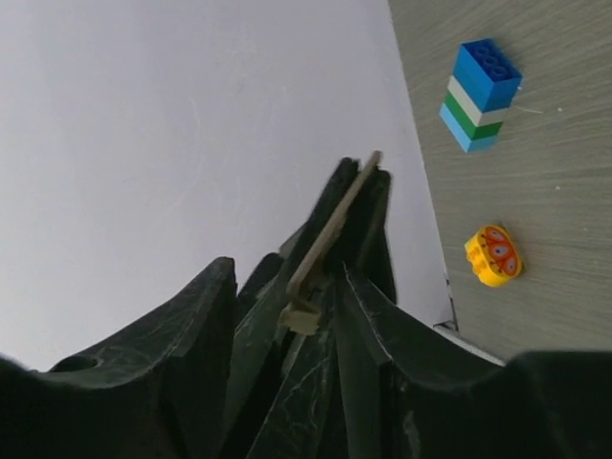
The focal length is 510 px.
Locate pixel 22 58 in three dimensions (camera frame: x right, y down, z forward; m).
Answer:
(-0.391, -0.236, 0.681)

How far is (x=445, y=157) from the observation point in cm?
65.3

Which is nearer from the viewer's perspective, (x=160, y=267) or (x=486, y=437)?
(x=486, y=437)

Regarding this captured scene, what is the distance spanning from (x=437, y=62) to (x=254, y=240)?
0.356 metres

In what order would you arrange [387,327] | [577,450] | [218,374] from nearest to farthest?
[577,450] < [387,327] < [218,374]

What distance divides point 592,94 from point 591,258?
0.468 ft

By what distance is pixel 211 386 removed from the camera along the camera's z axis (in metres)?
0.106

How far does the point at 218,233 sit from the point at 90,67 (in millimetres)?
297

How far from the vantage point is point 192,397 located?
88mm

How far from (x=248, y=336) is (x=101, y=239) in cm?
62.1

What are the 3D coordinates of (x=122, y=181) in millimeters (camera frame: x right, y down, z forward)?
(-263, -68, 720)

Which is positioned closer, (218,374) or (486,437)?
(486,437)

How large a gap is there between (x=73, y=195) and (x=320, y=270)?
2.121ft

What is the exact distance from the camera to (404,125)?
77.6cm

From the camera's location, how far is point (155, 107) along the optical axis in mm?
722

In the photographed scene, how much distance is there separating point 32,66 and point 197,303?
72.1 cm

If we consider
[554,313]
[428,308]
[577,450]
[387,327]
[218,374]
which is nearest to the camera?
[577,450]

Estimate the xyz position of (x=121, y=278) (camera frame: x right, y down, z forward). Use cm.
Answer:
(-26.7, 7.0, 73.1)

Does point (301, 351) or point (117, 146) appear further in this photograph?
point (117, 146)

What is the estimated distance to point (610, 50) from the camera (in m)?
0.372

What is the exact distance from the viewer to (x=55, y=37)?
687 mm

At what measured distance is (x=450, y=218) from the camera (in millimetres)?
683

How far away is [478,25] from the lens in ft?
1.682
